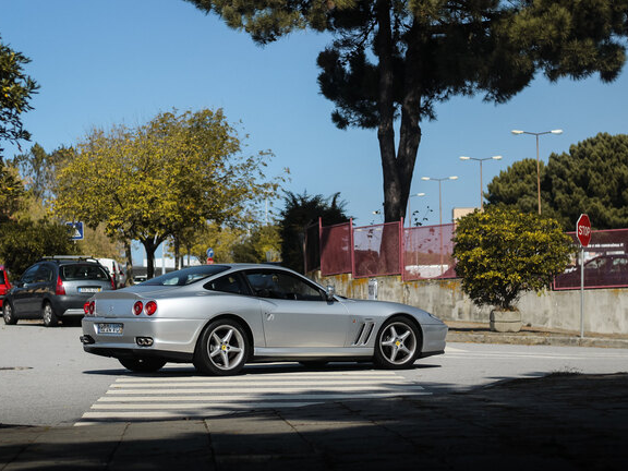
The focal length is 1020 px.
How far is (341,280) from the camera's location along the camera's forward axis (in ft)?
99.7

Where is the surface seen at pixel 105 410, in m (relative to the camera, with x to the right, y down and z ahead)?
(-1.85, 1.55, 8.98)

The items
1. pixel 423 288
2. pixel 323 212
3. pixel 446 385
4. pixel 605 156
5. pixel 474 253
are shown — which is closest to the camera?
pixel 446 385

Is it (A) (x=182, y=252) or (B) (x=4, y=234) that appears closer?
(B) (x=4, y=234)

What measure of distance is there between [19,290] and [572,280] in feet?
47.6

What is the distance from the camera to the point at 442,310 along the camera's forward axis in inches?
1112

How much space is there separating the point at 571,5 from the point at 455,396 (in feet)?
70.8

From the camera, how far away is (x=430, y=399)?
8712mm

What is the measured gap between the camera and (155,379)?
39.0 ft

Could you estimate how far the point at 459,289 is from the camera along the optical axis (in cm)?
2788

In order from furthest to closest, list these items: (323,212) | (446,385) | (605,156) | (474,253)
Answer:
(605,156), (323,212), (474,253), (446,385)

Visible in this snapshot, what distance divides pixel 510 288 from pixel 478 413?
14756 mm

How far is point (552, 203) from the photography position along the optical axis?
76.3 meters

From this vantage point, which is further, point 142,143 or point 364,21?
point 142,143

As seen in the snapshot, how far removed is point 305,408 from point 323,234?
23769 mm

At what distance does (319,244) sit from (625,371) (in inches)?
771

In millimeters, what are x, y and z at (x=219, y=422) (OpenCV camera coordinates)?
(-693, 1373, 7459)

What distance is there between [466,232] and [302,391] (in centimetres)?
1250

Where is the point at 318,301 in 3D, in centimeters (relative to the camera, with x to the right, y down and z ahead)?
(6, 85, 1309)

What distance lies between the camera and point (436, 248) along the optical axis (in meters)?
28.1

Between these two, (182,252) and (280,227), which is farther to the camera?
(182,252)

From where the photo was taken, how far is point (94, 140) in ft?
163

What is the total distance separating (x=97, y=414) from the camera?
8688mm
